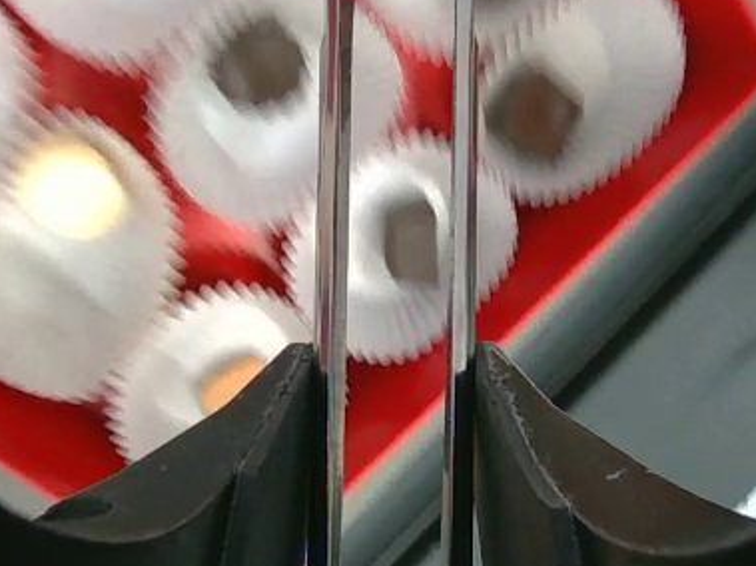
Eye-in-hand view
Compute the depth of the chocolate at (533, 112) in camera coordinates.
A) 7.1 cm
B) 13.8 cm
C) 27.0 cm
C)
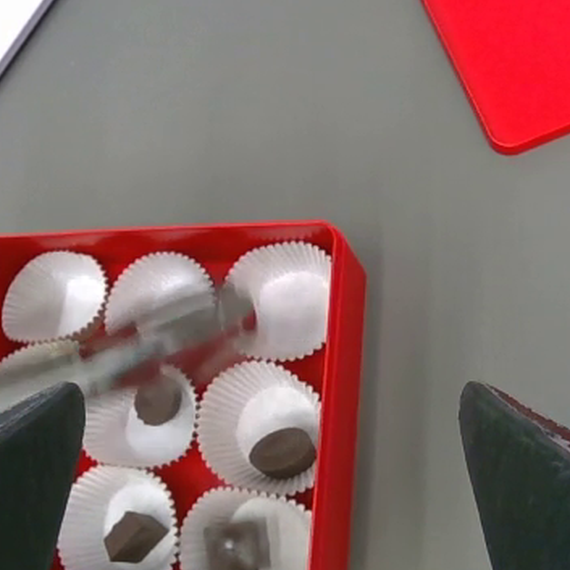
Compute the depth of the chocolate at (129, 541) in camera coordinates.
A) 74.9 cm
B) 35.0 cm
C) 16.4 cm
B)
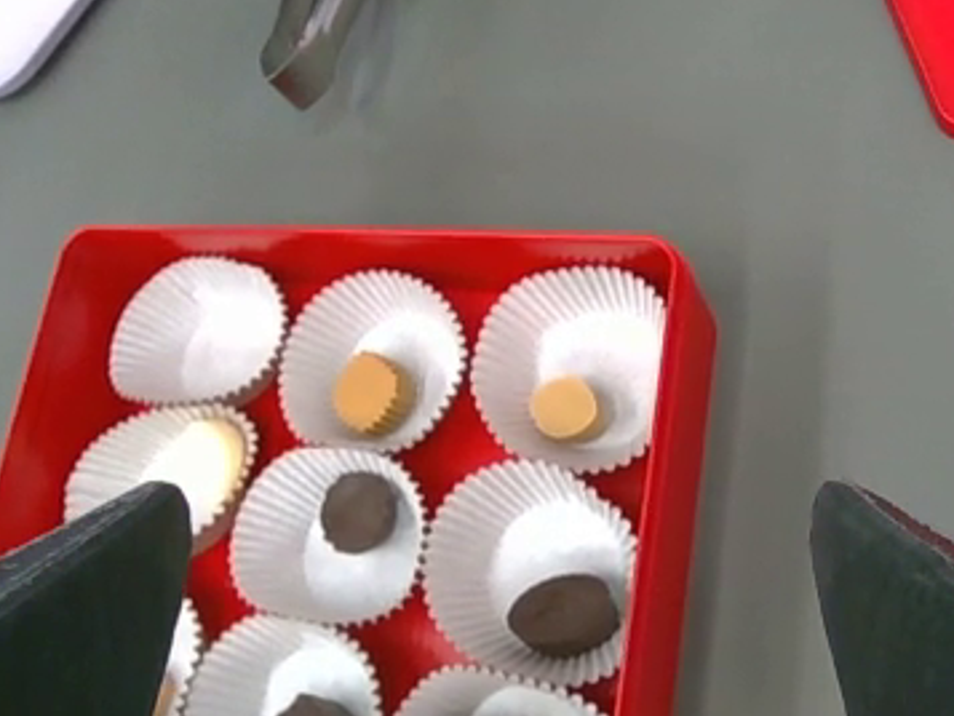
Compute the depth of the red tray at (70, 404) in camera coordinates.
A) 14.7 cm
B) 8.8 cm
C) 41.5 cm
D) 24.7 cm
C)
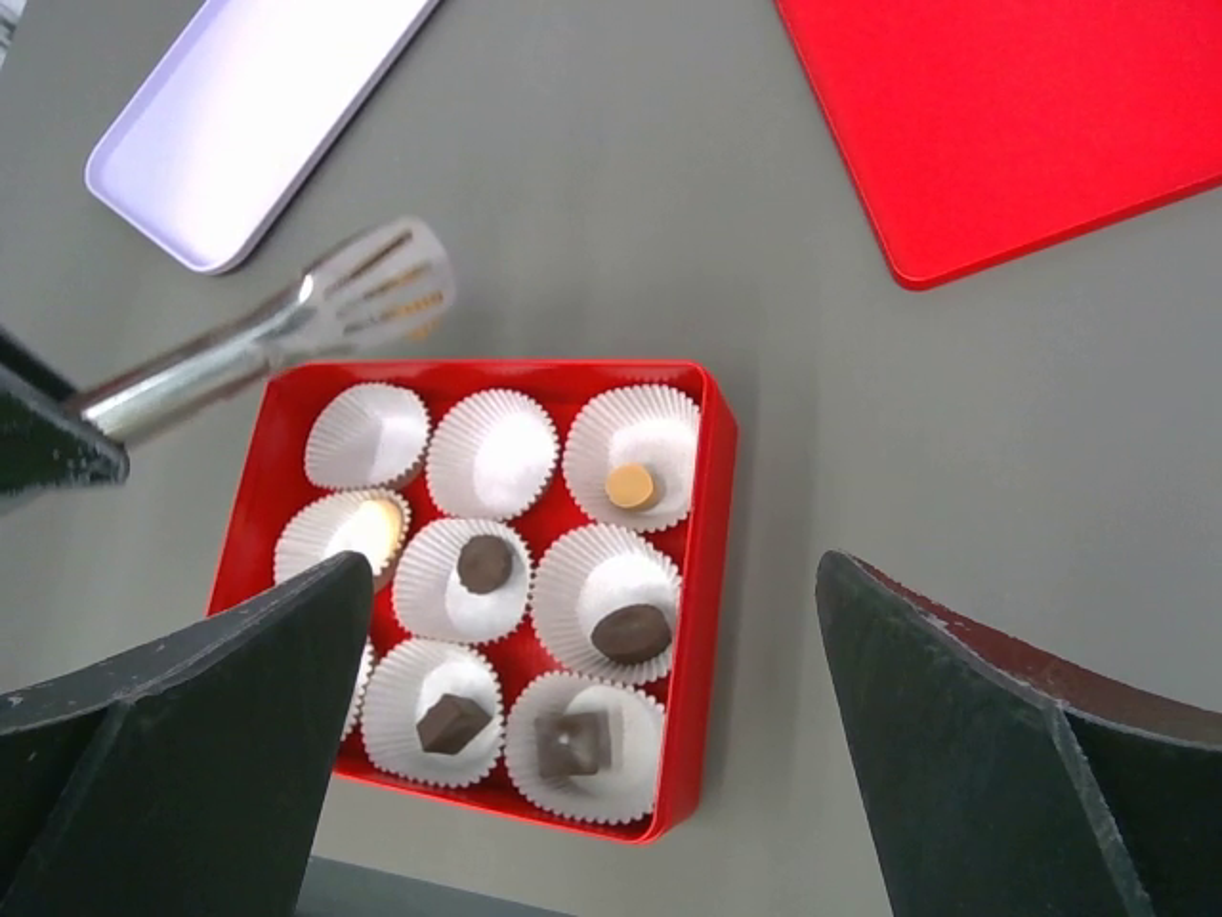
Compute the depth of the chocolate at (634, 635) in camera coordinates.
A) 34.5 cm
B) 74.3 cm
A)
